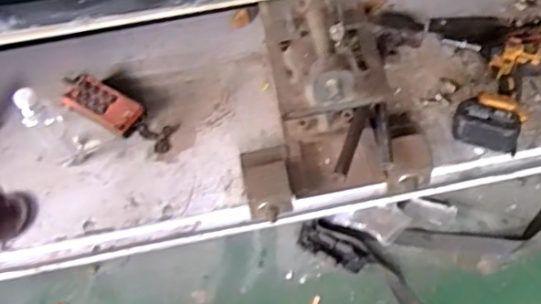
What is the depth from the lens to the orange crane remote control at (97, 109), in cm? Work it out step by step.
Opposite edges: (66, 81), (140, 123)
True size parallel to the image plane ≈ 17.3 cm
Size in pixels = √((140 - 66)² + (123 - 81)²) = 85 px
Focal length ≈ 560 px
Distance from the camera = focal length · true size / size in pixels = 560 · 17.3 / 85 = 114.0 cm
